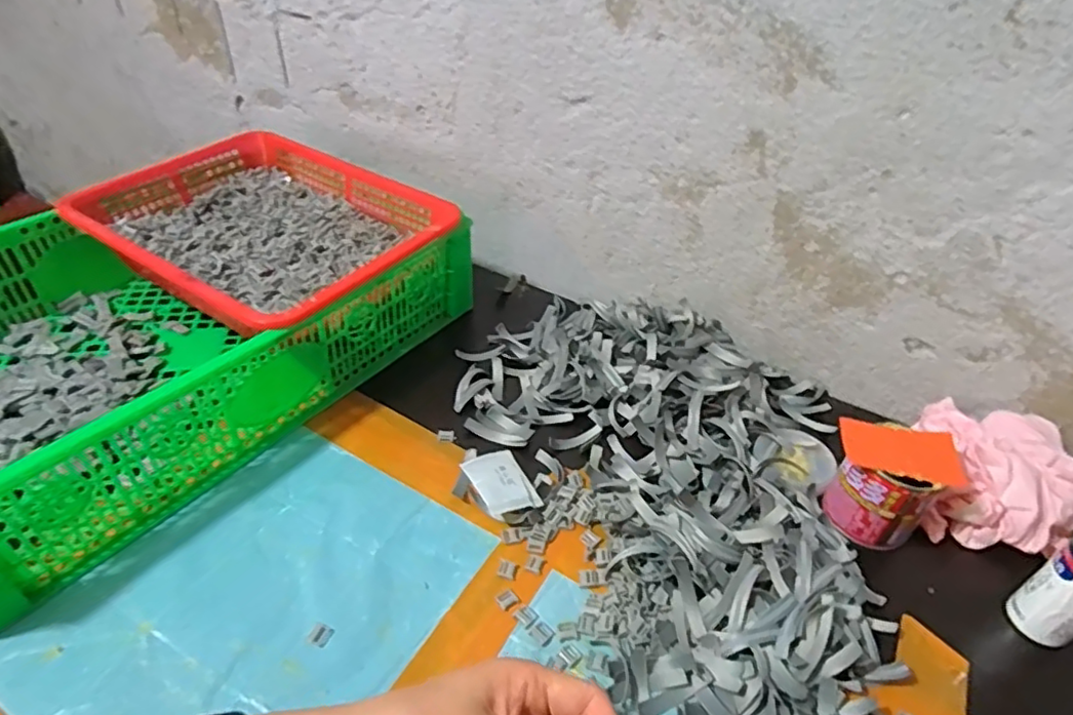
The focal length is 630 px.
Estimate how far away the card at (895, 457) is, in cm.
45.0
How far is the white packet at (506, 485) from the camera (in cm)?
47.6
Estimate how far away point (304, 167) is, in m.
0.558
